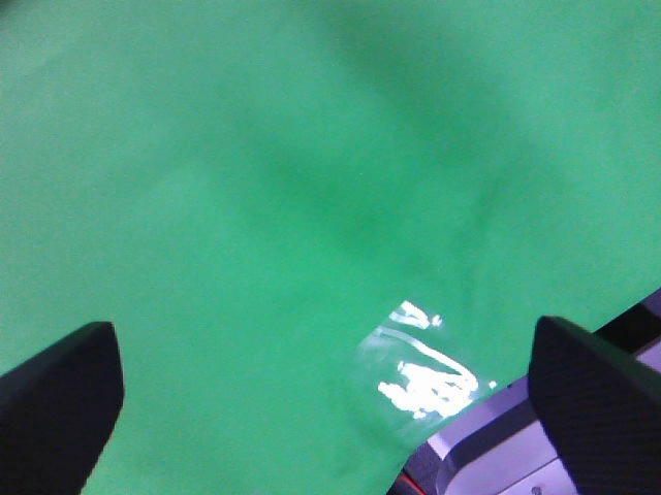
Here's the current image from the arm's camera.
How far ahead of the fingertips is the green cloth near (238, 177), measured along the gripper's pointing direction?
Around 177 millimeters.
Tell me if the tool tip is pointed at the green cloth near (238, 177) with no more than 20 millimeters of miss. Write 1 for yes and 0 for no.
0
